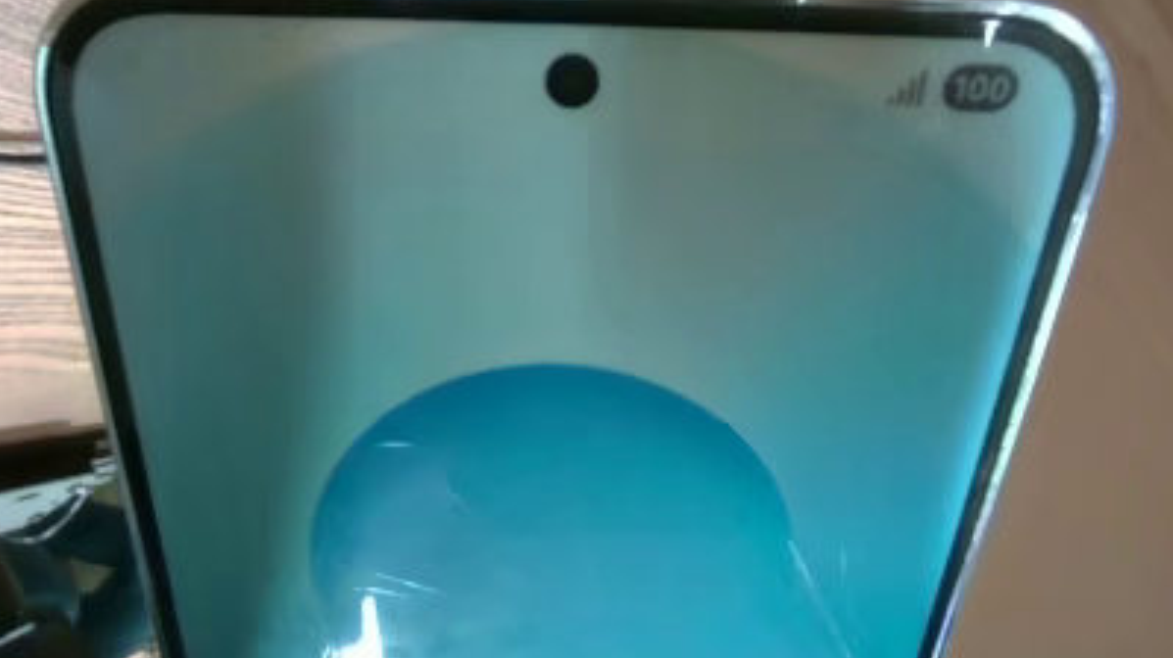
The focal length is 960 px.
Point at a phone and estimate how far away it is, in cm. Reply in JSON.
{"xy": [571, 265], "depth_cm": 7.4}
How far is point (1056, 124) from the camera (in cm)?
6.9
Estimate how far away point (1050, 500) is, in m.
0.810
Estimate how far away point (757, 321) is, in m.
0.076
